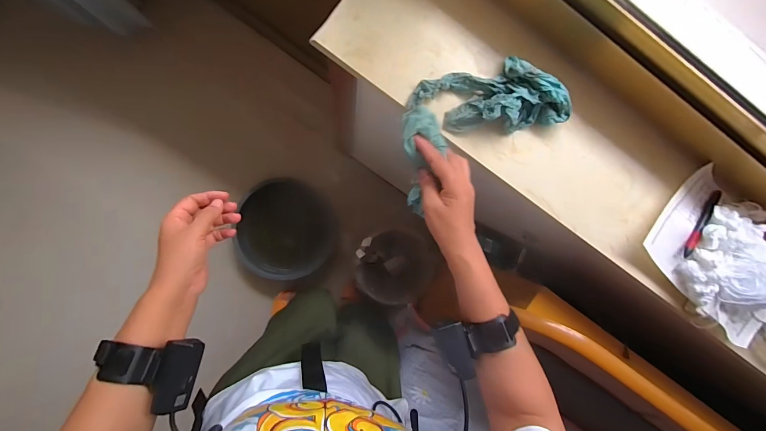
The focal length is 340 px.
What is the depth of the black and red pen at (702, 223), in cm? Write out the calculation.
Edges: (718, 190), (684, 257)
True size parallel to the image plane ≈ 12.2 cm
Size in the image = √((718 − 684)² + (257 − 190)²) = 75 px
Distance from the camera = focal length × true size ÷ size in the image = 340 × 12.2 ÷ 75 = 55.3 cm
